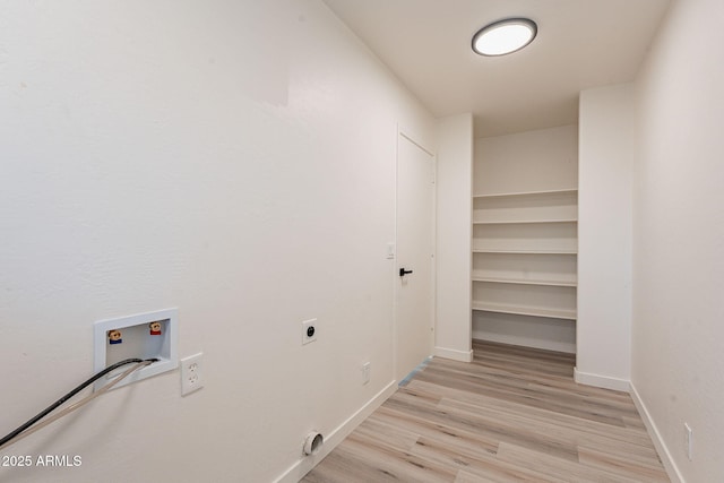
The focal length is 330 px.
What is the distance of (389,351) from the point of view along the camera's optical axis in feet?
8.59

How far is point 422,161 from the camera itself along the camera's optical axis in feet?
10.4

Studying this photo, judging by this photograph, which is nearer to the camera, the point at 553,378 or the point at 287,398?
the point at 287,398

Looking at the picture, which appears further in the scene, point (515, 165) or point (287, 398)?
point (515, 165)

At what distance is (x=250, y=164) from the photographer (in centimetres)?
141

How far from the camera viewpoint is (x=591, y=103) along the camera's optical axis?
9.34ft

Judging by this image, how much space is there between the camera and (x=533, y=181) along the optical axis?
12.8 feet

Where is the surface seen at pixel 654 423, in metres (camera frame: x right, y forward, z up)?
(1.80, 2.03, -1.12)

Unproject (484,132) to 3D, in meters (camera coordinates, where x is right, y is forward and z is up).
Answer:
(1.47, 3.97, 1.30)

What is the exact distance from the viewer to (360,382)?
221 centimetres

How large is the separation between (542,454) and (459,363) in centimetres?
141

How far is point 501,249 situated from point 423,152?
5.28 ft

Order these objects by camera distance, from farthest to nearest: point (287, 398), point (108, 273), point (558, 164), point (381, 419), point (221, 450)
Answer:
point (558, 164) → point (381, 419) → point (287, 398) → point (221, 450) → point (108, 273)

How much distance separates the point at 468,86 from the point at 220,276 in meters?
2.55

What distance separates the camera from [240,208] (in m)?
1.36

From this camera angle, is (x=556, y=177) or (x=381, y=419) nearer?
(x=381, y=419)

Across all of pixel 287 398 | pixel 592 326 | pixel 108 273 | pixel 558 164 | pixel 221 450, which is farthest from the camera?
pixel 558 164

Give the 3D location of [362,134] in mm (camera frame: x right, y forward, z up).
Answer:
(4, 2197, 713)

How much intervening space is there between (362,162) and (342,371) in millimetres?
1337

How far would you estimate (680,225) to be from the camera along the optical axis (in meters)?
1.65

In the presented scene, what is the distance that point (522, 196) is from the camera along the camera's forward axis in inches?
153

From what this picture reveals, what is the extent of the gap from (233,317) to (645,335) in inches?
105

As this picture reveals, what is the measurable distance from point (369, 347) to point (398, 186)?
1.28m
